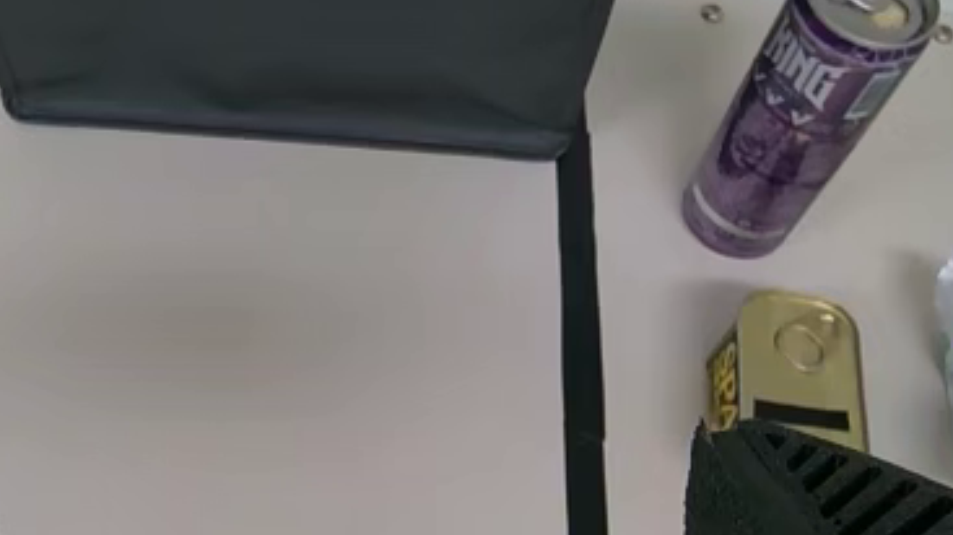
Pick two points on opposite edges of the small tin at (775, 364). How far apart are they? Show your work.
Actual size ≈ 6.4 cm
Edge pixels: (710, 356), (859, 375)
Size in pixels = sqrt((859 - 710)^2 + (375 - 356)^2) = 150 px
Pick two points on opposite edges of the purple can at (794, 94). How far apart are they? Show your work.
Actual size ≈ 5.4 cm
Edge pixels: (754, 65), (857, 139)
Size in pixels = sqrt((857 - 754)^2 + (139 - 65)^2) = 127 px
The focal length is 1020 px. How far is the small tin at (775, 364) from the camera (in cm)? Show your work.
Depth = focal length * actual size / size in pixels = 1020 * 6.4 / 150 = 43.5 cm
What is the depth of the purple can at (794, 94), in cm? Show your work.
Depth = focal length * actual size / size in pixels = 1020 * 5.4 / 127 = 43.4 cm
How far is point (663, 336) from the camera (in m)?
0.50
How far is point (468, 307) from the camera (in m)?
0.50
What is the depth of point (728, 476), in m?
0.10
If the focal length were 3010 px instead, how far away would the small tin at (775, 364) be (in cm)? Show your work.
Depth = focal length * actual size / size in pixels = 3010 * 6.4 / 150 = 128.4 cm
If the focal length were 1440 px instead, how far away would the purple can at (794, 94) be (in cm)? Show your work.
Depth = focal length * actual size / size in pixels = 1440 * 5.4 / 127 = 61.2 cm
